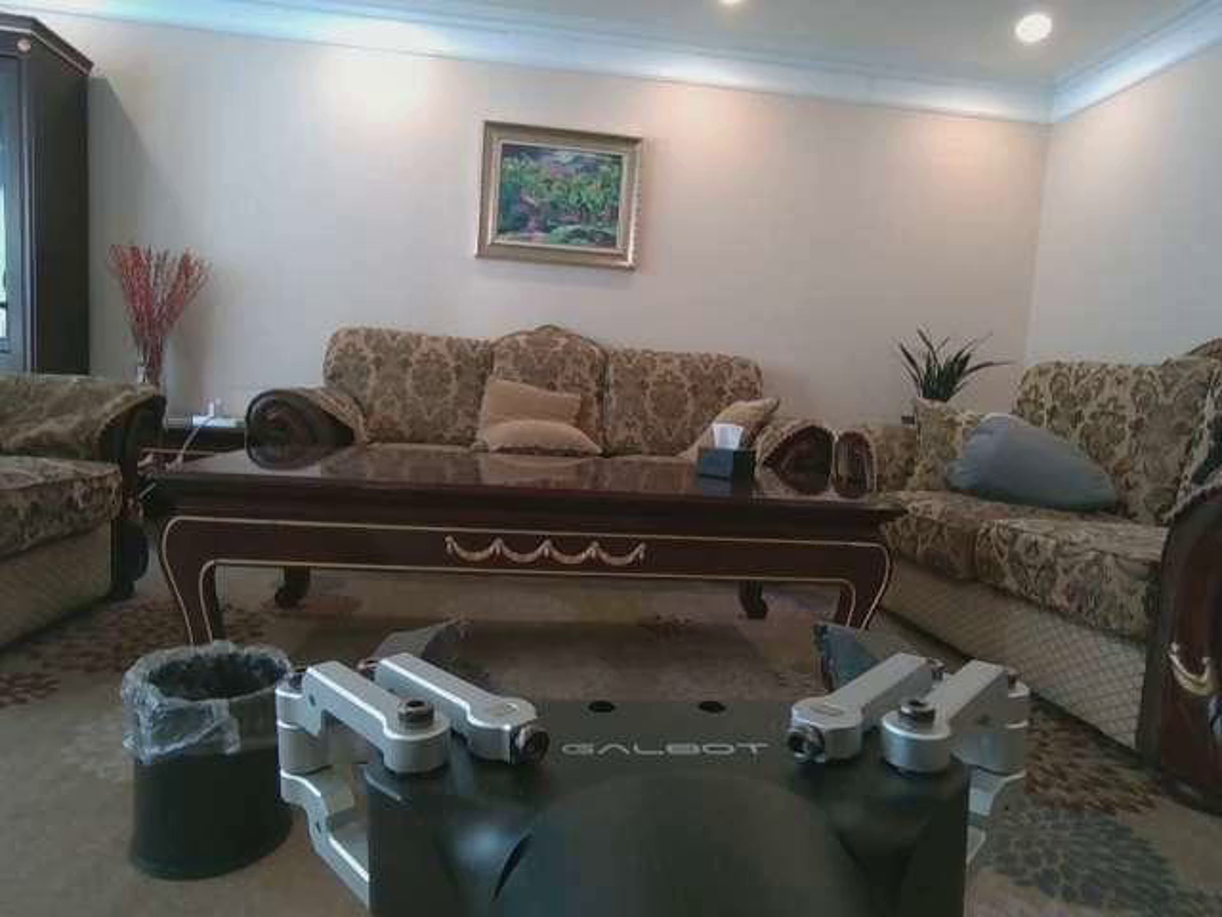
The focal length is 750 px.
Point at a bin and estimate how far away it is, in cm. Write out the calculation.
Position in the image: (207, 755)
Edge pixels: (206, 646), (206, 875)
Size in pixels = 875 - 646 = 229 px
Actual size: about 34.7 cm
Distance = focal length * actual size / size in pixels = 750 * 34.7 / 229 = 113.6 cm
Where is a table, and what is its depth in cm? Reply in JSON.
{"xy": [518, 526], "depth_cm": 170.8}
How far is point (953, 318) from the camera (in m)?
4.037
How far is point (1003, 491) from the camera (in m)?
2.342
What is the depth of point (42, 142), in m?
3.150
